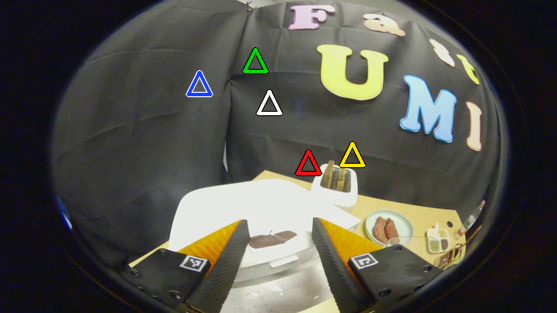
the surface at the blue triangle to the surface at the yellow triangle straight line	908 mm
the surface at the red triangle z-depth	816 mm
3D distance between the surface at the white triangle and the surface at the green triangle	327 mm
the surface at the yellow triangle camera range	695 mm
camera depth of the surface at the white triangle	793 mm
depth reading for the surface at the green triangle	725 mm
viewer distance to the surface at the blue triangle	660 mm
